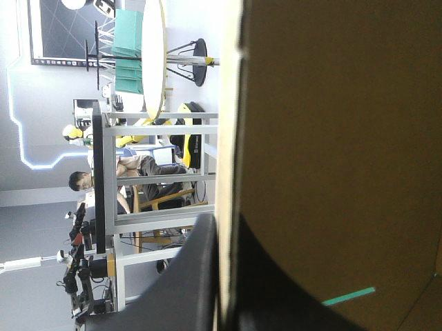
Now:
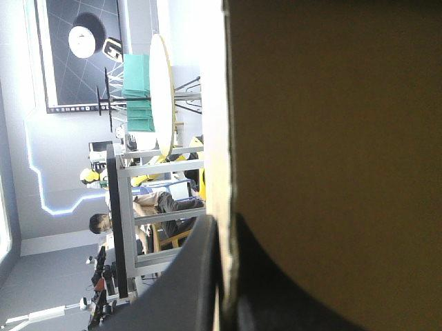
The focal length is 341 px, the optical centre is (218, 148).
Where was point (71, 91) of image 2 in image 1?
[58, 43]
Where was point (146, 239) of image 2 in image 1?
[126, 200]
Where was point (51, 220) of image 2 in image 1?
[30, 174]
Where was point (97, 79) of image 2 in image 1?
[86, 33]
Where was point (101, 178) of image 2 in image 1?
[84, 136]
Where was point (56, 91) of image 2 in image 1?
[43, 42]
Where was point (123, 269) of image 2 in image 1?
[103, 227]
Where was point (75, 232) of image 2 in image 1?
[54, 187]
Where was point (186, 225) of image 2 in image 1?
[167, 190]
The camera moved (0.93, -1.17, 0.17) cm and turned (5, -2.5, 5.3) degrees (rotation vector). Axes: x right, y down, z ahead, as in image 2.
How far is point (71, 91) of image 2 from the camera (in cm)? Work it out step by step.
In image 1: (58, 43)
Lens distortion: small
With the camera's turn undone = (58, 43) rotated by (-5, 2.5, -5.3) degrees = (72, 90)
Shift in x = 72 - 71 = 1 px, too small to triangulate
Depth by eye ≈ 493.0 cm
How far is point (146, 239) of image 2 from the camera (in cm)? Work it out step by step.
In image 1: (126, 200)
Lens distortion: small
With the camera's turn undone = (126, 200) rotated by (-5, 2.5, -5.3) degrees = (147, 238)
Shift in x = 147 - 146 = 1 px, too small to triangulate
Depth by eye ≈ 339.7 cm
